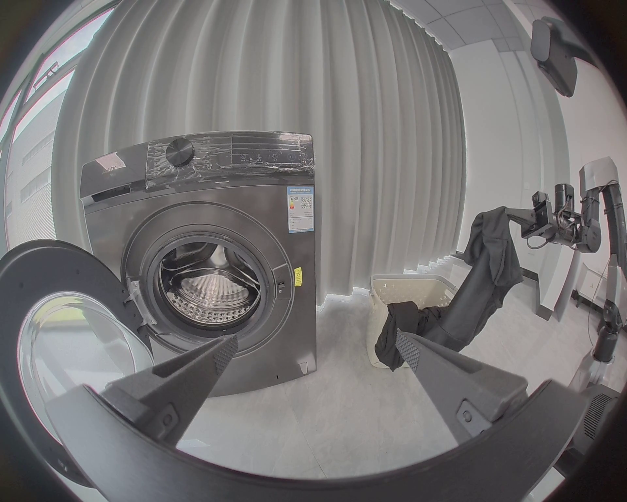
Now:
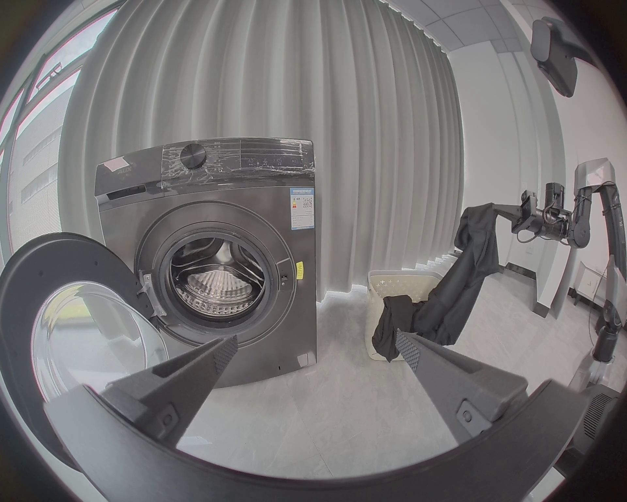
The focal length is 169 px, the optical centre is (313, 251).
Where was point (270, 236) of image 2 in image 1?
[265, 240]
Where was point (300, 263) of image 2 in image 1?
[298, 269]
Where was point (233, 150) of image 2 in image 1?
[224, 145]
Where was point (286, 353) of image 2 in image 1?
[285, 360]
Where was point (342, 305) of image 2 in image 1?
[342, 309]
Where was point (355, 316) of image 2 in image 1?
[356, 320]
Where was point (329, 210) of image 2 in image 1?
[329, 211]
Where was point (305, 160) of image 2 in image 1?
[304, 155]
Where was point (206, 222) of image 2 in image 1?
[195, 225]
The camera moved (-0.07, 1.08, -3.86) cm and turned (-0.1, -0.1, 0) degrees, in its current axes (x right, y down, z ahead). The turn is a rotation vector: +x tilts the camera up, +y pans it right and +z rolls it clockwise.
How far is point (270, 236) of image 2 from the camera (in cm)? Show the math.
Same point in image 1: (265, 240)
Lens distortion: small
With the camera's turn undone = (265, 240) rotated by (0.1, 0.1, 0) degrees = (265, 240)
Parallax in x = 265 - 270 = -5 px, too small to triangulate
Estimated depth ~ 43.2 cm
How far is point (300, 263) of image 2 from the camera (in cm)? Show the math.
Same point in image 1: (298, 269)
Lens distortion: small
With the camera's turn undone = (298, 269) rotated by (0.1, 0.1, 0) degrees = (298, 269)
Parallax in y = 269 - 263 = 6 px, too small to triangulate
Estimated depth ~ 47.8 cm
